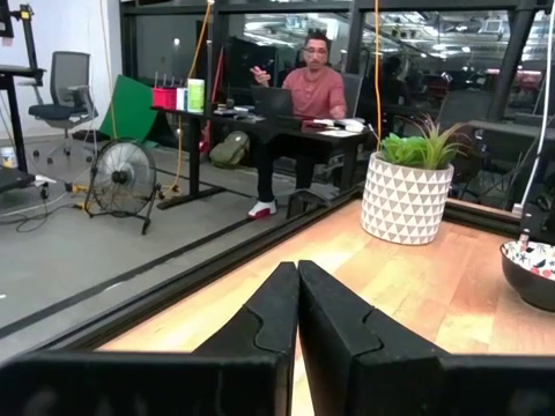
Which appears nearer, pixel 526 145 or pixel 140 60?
pixel 526 145

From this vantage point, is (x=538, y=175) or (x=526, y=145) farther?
(x=526, y=145)

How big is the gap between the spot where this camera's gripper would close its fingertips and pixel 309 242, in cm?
48.5

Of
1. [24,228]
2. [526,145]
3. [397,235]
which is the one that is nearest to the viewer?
[397,235]

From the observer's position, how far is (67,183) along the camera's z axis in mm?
3016

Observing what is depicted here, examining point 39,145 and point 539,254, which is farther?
point 39,145

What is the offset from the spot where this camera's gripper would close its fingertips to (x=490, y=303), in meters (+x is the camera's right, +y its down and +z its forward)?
(0.258, 0.098, 0.359)

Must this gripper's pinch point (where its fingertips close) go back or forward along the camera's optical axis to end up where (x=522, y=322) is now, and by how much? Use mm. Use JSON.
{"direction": "forward", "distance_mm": 325}

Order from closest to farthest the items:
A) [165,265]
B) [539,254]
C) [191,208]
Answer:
[539,254]
[165,265]
[191,208]

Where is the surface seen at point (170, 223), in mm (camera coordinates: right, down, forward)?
(-753, 110, 2602)

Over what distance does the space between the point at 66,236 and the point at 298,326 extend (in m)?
2.558

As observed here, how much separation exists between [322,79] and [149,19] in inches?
95.80

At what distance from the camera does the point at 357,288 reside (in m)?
0.473

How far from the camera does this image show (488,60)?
2990 millimetres

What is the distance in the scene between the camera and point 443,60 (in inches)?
123.73

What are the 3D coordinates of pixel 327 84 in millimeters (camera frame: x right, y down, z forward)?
(309, -764, 2342)

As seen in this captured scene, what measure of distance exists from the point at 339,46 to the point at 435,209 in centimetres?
308.3

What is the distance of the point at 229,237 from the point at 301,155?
0.715 meters

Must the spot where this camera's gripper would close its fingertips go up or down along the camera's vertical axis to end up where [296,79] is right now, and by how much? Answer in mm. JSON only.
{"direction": "up", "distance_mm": 837}

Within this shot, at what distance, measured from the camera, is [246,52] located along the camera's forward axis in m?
3.565

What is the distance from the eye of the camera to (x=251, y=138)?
137.89 inches

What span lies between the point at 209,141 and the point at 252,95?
120.8 cm

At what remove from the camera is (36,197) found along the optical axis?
279.2 centimetres

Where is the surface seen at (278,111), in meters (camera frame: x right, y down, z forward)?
(0.001, -0.608, 2.372)

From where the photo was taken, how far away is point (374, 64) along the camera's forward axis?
3.298 m

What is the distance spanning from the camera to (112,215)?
2.605 m

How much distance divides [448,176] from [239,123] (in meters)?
1.779
